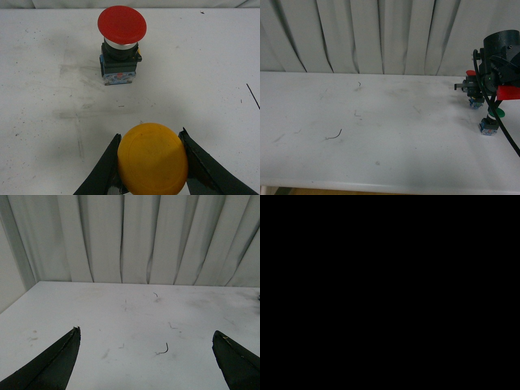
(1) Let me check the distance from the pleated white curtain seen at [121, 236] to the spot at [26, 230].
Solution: 34.3 centimeters
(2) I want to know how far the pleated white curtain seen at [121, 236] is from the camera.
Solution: 57.9 centimeters
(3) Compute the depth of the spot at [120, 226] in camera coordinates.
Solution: 55.3 centimeters
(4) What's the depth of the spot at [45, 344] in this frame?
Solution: 41.9 centimeters
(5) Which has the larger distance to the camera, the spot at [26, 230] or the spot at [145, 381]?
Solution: the spot at [26, 230]
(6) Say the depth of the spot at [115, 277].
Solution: 68.9 centimeters
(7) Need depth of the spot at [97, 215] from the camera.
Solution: 53.4 centimeters
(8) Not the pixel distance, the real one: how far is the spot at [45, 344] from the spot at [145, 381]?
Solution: 27.0 centimeters
